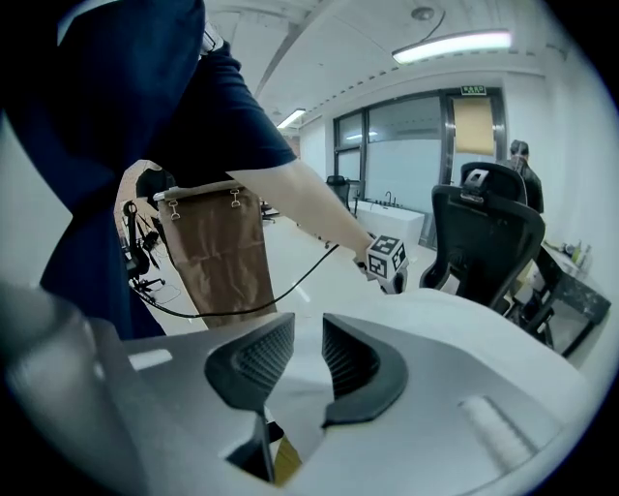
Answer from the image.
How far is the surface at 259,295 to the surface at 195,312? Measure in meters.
~0.985 m
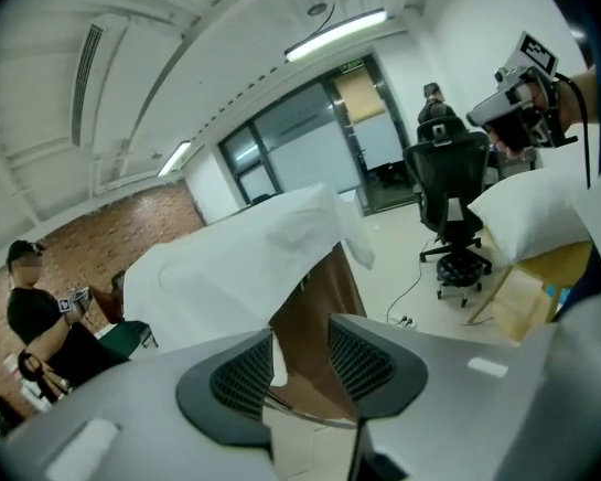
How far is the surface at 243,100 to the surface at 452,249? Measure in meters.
~3.604 m
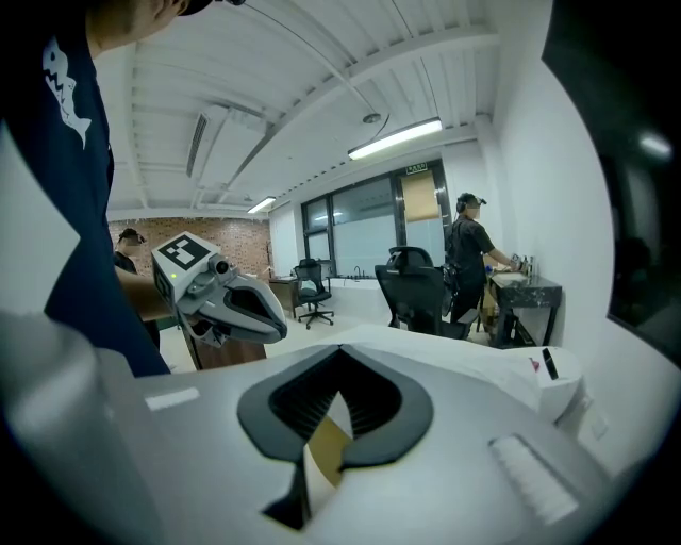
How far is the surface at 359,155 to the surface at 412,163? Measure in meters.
~1.205 m
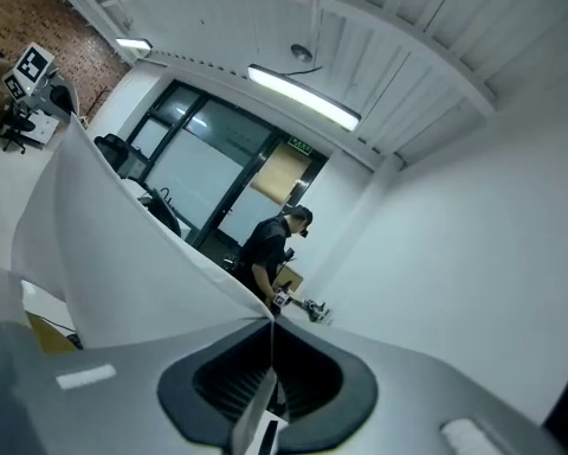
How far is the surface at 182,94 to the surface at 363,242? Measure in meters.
~4.059 m
